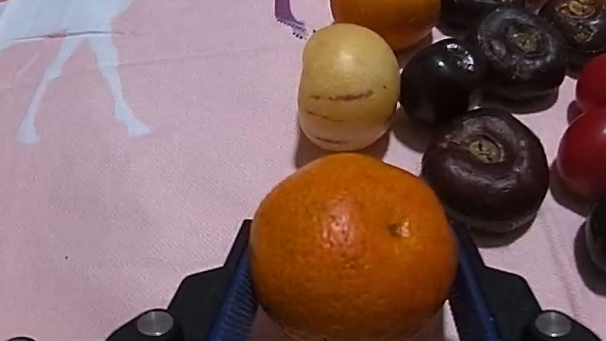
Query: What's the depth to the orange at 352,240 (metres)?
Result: Approximately 0.090 m.
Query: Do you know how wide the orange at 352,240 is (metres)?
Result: Approximately 0.044 m.
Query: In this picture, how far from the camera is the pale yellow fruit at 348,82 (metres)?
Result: Approximately 0.148 m.
